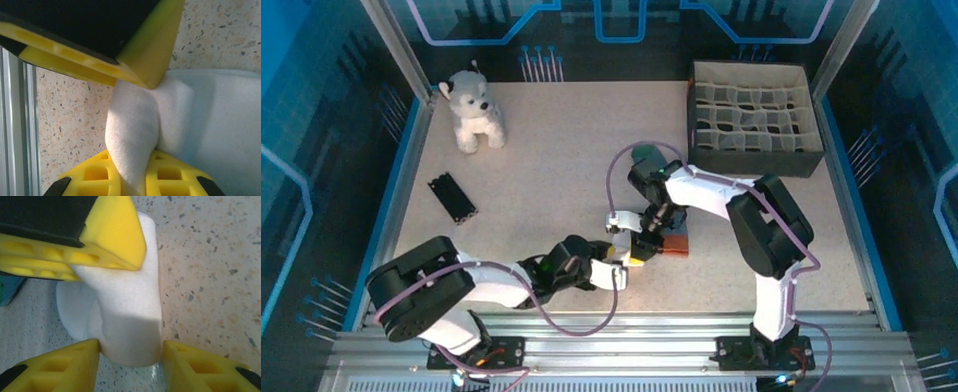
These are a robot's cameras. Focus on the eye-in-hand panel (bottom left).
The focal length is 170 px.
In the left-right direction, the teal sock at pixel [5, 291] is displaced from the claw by 21 centimeters left.
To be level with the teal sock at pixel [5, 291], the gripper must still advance 18 centimeters.
